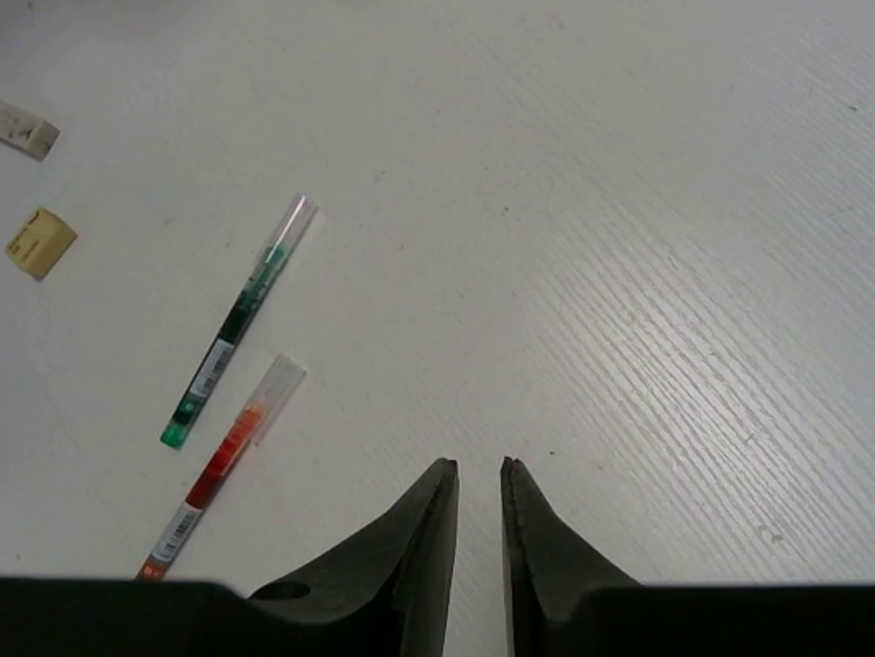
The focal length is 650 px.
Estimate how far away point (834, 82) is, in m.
0.283
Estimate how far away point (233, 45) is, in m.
0.362
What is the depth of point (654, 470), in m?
0.270
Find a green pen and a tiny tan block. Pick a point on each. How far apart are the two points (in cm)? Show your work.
Green pen: at (293, 229), depth ~ 32.9 cm
Tiny tan block: at (43, 238), depth ~ 35.1 cm
Offset in the image plane ~ 14.6 cm
Depth offset = 35.1 - 32.9 = 2.2 cm
Straight-line distance = sqrt(offset in the image plane**2 + depth offset**2) = sqrt(14.6**2 + 2.2**2) = 14.8 cm
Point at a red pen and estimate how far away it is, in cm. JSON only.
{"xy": [284, 373], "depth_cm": 31.3}
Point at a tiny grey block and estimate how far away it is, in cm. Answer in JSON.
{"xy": [22, 130], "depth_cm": 37.0}
